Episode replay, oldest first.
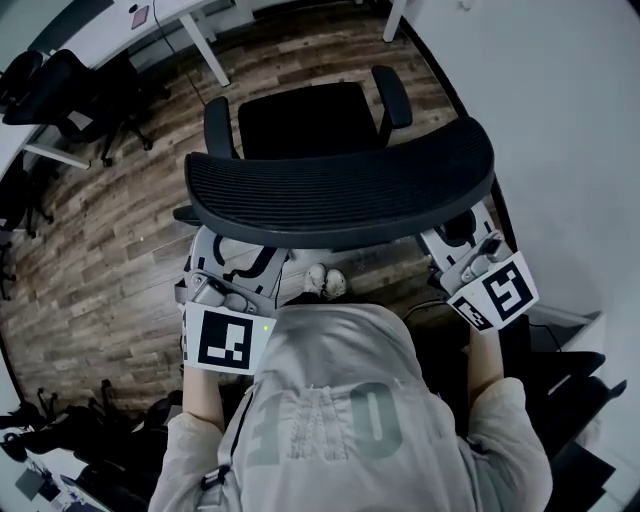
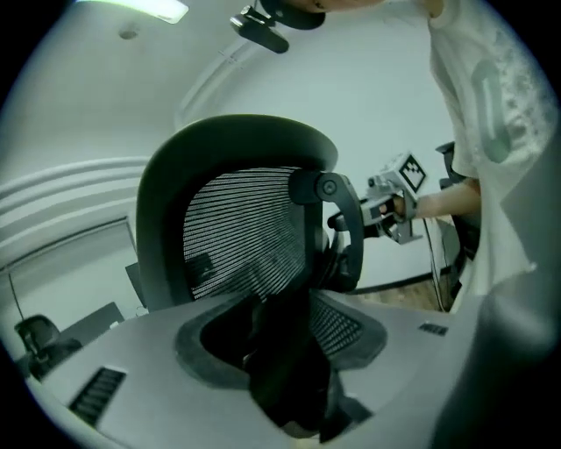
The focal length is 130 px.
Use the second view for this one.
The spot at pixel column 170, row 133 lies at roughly 46.9 inches from the camera.
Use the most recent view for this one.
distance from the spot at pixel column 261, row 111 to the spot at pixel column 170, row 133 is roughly 49.7 inches
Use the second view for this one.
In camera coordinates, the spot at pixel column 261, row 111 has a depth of 38.4 inches.
